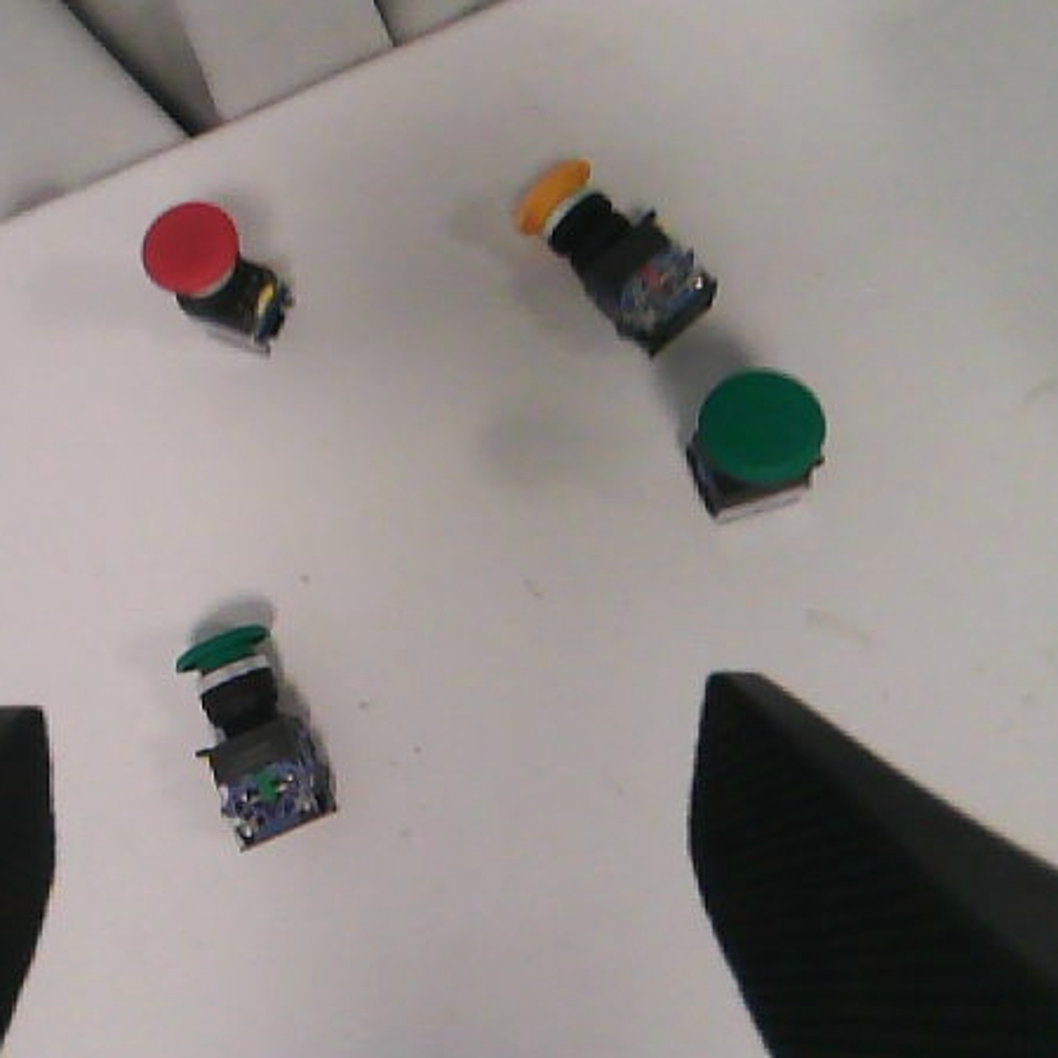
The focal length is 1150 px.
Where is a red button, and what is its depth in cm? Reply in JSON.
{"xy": [189, 252], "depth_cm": 43.4}
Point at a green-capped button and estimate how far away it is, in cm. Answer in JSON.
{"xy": [760, 436], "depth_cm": 36.8}
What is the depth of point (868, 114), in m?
0.47
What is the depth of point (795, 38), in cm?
48.3
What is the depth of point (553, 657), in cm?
43.7
